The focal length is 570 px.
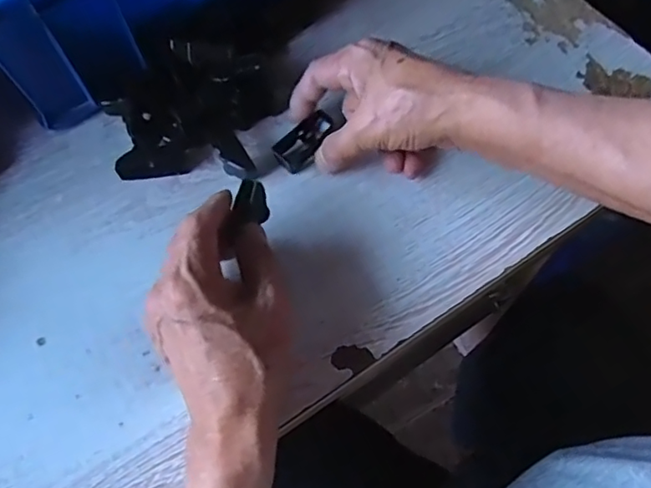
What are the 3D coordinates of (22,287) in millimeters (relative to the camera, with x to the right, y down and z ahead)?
(-216, 31, 407)

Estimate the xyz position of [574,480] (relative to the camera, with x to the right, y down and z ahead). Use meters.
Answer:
(0.154, 0.146, 0.352)

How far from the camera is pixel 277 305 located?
1.083 feet

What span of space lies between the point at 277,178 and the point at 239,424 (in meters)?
0.20

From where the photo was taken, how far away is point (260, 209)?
374 millimetres

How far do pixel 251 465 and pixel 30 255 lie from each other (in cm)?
23.7

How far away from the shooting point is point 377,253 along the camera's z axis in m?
0.41

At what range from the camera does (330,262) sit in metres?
0.41

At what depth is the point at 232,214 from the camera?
36.5cm

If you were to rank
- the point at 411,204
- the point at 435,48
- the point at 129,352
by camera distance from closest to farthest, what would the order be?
1. the point at 129,352
2. the point at 411,204
3. the point at 435,48

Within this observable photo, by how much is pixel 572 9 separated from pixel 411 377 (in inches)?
31.72

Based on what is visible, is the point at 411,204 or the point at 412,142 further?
the point at 411,204

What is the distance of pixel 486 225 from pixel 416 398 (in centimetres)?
78.5

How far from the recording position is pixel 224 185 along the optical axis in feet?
1.42

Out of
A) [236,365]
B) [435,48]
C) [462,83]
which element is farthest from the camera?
[435,48]

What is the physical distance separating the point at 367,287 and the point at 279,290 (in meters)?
0.08

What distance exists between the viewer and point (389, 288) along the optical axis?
1.294 ft

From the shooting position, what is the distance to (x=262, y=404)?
31.2cm

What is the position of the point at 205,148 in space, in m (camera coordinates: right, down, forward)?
(-0.092, -0.074, 0.441)

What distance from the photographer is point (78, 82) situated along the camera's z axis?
0.43m

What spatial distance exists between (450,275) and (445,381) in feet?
2.60

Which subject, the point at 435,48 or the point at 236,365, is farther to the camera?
the point at 435,48
